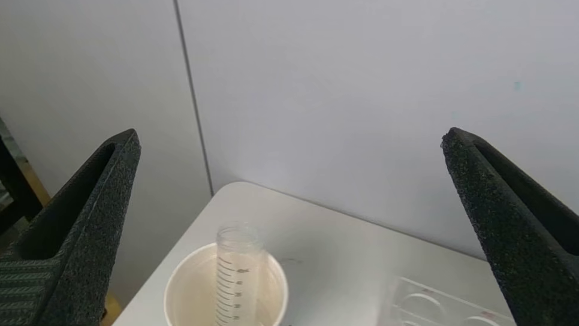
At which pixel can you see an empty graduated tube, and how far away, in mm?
(237,286), 263 mm

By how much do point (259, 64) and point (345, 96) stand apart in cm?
8.3

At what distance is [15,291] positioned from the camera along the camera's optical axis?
2.53 inches

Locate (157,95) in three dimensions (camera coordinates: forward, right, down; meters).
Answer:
(0.437, -0.153, -0.078)

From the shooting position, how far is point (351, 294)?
0.362 metres

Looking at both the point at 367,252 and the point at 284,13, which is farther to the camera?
the point at 367,252

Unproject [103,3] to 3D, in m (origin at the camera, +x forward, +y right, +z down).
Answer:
(0.375, -0.190, -0.162)

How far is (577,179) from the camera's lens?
11.67 inches

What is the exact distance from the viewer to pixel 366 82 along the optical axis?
0.313 metres

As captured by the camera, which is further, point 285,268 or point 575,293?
point 285,268

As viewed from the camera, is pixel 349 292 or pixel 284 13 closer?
pixel 284 13

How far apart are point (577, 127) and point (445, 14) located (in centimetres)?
11.8

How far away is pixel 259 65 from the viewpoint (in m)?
0.345

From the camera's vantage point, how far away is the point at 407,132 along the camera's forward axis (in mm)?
328

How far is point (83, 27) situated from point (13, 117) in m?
0.340

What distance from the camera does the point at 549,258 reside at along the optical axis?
0.079m

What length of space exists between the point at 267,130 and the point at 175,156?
16.9 cm

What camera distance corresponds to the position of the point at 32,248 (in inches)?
2.92
